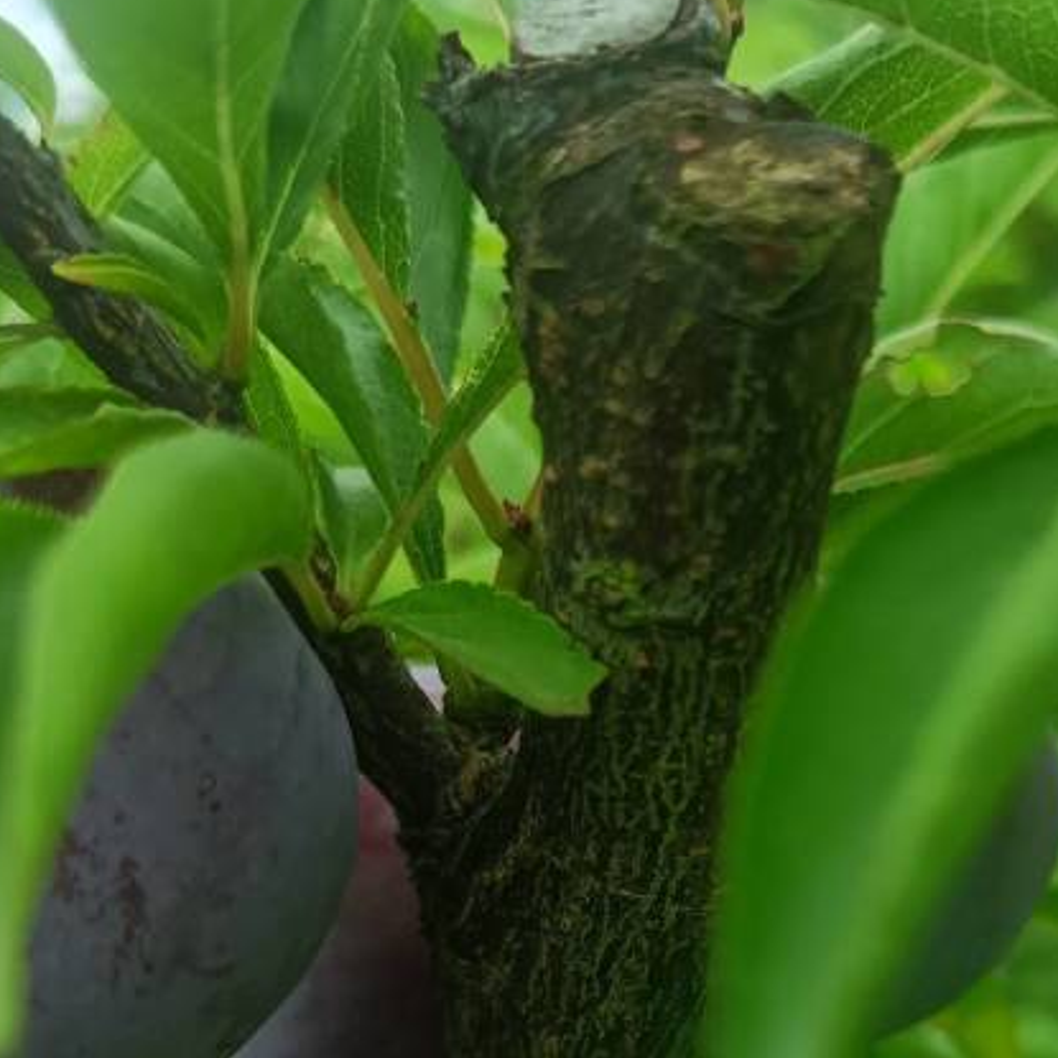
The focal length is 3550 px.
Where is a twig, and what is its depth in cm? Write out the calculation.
Position in the image: (419, 370)
Endpoints: (332, 192), (503, 551)
Size in pixels = √((503 - 332)² + (551 - 192)²) = 398 px
Physical size ≈ 3.9 cm
Distance from the camera = focal length · physical size / size in pixels = 3550 · 3.9 / 398 = 34.8 cm
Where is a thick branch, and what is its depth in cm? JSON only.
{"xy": [590, 811], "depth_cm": 31.3}
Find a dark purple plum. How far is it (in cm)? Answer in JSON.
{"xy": [363, 1013], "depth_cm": 37.8}
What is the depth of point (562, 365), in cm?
29.4
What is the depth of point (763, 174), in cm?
28.1
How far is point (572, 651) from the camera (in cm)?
29.8
